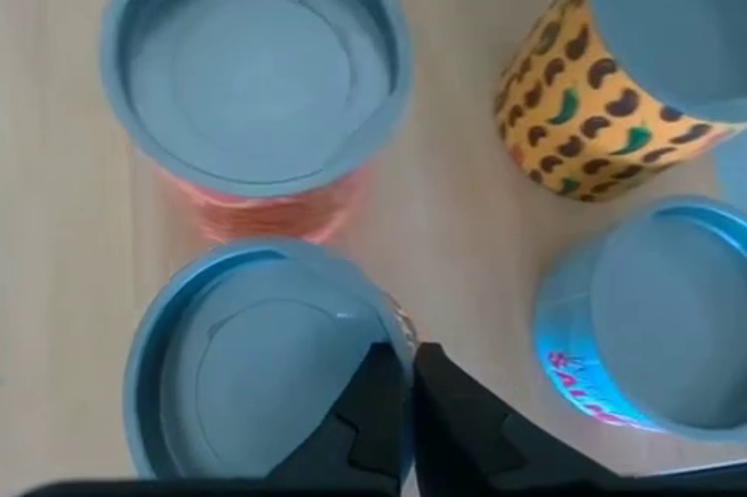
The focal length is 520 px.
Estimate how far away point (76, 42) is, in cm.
31.9
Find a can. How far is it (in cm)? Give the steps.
Location: (670, 325)
Edges: (670, 200), (670, 431)
Span in pixels = 431 − 200 = 231 px
Actual span ≈ 6.2 cm
Distance = focal length × actual span / span in pixels = 520 × 6.2 / 231 = 14.0 cm
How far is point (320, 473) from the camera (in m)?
0.058
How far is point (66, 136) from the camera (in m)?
0.308
